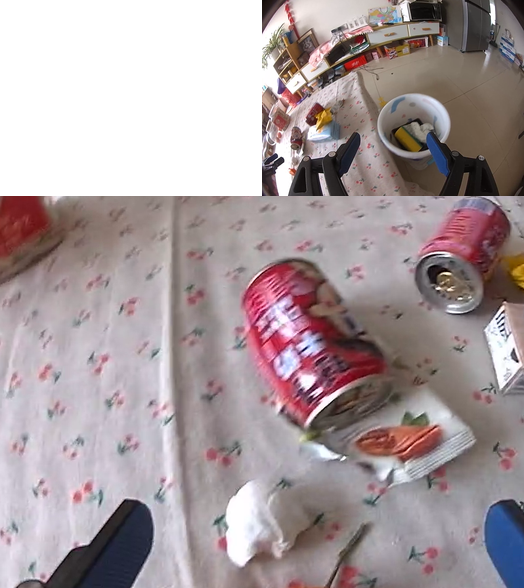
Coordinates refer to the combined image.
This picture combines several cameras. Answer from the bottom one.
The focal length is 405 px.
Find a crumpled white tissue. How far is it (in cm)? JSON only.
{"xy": [266, 521], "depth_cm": 17.0}
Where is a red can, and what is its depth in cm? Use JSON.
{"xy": [315, 348], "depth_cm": 18.1}
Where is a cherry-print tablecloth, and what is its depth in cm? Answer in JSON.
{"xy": [7, 452], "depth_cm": 18.6}
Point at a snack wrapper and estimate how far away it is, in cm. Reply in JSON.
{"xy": [400, 442], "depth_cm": 20.2}
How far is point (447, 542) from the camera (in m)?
0.190
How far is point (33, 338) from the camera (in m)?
0.224
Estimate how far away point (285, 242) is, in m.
0.284
